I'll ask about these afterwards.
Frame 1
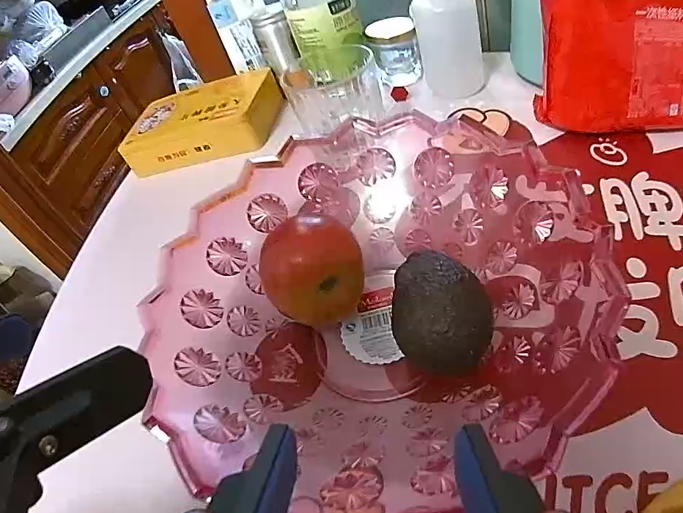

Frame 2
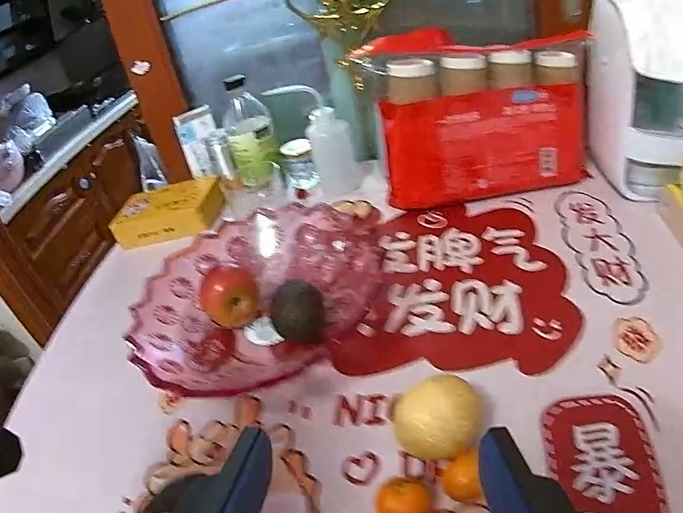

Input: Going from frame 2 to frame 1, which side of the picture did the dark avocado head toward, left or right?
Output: right
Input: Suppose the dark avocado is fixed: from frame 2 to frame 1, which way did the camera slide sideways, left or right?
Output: left
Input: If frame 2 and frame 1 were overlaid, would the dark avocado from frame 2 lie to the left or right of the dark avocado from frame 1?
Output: left
